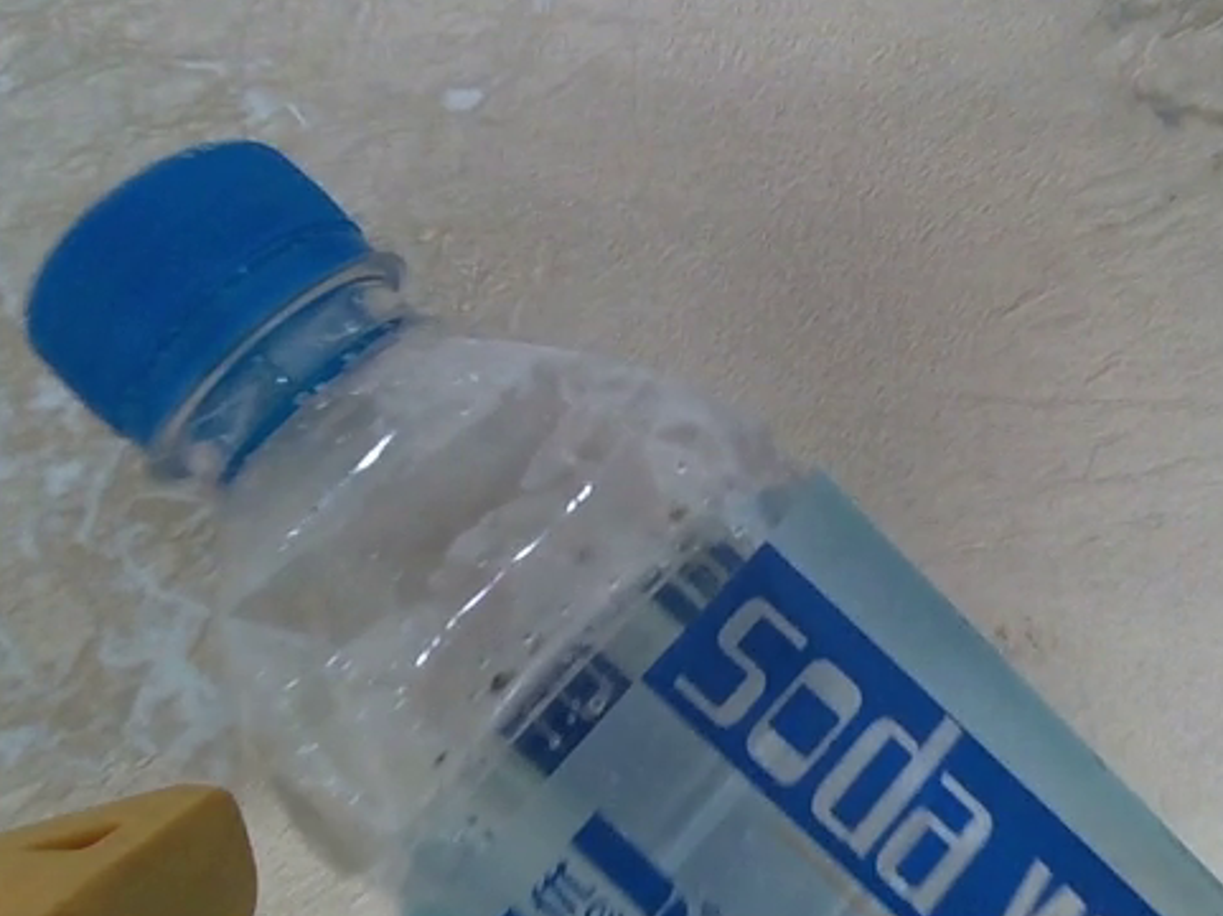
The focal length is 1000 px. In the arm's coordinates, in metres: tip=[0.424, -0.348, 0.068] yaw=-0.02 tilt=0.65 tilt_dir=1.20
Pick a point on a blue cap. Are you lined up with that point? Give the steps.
Blue cap: at (189, 276)
Where the gripper would land if it went straight down: (733, 821)
Offset right in the image: about -0.053 m
Offset up in the image: about 0.050 m
Image right, in the arm's axes = (cos(yaw), sin(yaw)) = (cos(-0.02), sin(-0.02)) = (1.000, -0.020)
Image up, in the arm's axes = (-sin(yaw), cos(yaw)) = (0.020, 1.000)
Move = offset right * image right + offset up * image up = -0.053 * (1.000, -0.020) + 0.050 * (0.020, 1.000) = (-0.052, 0.051) m
New position = tip + move = (0.424, -0.348) + (-0.052, 0.051) = (0.372, -0.297) m
Distance to move = sqrt((-0.052)^2 + 0.051^2) = 0.073 m
Lined up (within 0.02 m)? 0.073 >= 0.02, so no
